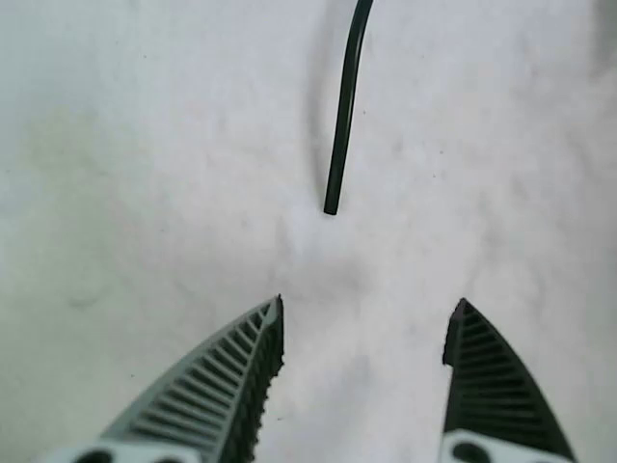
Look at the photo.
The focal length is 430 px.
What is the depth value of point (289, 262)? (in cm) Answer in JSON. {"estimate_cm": 16.3}
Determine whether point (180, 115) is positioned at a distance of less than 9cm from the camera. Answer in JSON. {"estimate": false}
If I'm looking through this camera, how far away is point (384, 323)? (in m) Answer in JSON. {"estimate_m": 0.157}
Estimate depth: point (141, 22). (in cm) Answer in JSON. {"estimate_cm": 17.8}
